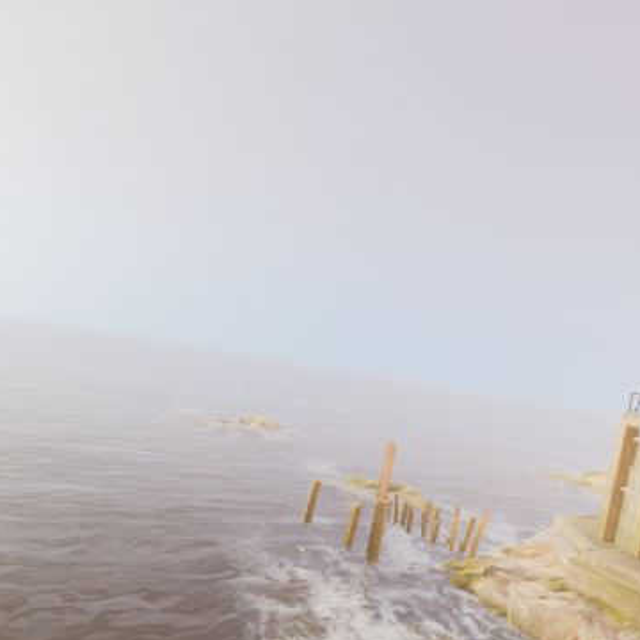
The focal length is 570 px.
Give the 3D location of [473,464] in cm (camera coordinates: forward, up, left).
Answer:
(6741, -1751, -1758)

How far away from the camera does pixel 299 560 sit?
2461 cm

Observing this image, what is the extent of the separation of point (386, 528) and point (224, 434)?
2764 centimetres

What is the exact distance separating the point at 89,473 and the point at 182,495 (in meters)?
6.11

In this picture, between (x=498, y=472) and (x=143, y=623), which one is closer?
(x=143, y=623)

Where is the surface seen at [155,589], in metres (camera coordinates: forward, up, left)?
(18.81, -9.78, 5.94)

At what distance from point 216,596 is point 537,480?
5121 centimetres

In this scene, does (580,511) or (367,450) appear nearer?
(580,511)

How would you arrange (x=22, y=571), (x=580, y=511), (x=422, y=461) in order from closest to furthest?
(x=22, y=571)
(x=580, y=511)
(x=422, y=461)

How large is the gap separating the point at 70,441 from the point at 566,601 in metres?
34.4

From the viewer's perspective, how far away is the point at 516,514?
4358cm

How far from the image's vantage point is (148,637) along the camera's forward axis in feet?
51.0

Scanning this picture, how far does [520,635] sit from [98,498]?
20.5 metres

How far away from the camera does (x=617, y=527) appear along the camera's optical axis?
25.2m

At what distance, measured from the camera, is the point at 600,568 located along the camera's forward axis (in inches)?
806

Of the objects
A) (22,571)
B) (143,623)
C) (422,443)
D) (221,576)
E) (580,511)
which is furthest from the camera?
(422,443)

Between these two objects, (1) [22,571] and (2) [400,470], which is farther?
(2) [400,470]

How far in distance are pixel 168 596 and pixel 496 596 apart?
12266mm

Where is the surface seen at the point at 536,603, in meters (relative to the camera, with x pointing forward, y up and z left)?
(19.88, -10.11, -7.50)

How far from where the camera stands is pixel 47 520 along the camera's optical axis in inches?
922

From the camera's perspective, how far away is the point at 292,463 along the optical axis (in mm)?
47994

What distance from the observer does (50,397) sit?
61.5m

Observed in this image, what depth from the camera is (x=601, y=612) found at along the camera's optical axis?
1895 centimetres
